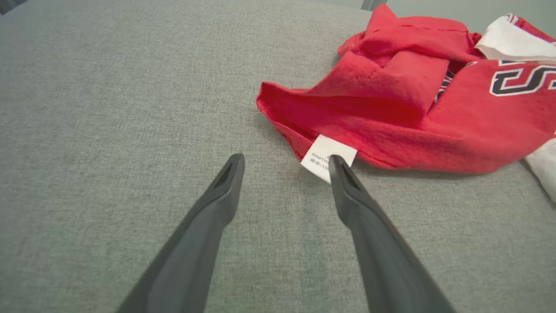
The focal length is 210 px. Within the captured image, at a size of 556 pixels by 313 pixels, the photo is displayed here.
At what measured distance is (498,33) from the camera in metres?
0.223

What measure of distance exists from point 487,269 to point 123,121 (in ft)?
0.848

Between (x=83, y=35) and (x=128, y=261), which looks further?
(x=83, y=35)

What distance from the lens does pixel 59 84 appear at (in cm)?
15.2

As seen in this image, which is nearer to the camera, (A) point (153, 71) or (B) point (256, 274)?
(B) point (256, 274)

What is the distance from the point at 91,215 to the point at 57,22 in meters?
0.238

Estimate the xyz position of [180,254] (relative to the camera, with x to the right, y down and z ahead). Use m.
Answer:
(-0.029, 0.031, 0.061)

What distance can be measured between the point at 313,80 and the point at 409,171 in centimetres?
10.8

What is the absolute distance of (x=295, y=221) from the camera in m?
0.123

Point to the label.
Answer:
(324,156)

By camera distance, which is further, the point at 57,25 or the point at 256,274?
the point at 57,25

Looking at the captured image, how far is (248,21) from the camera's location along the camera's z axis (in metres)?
0.241

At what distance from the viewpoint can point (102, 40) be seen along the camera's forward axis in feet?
0.622

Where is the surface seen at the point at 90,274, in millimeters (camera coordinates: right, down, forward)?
(-92, 61, 96)

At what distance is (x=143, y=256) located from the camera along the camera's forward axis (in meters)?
0.104

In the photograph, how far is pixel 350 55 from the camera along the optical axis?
0.109m

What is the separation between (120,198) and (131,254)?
3.2cm

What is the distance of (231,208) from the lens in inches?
3.30
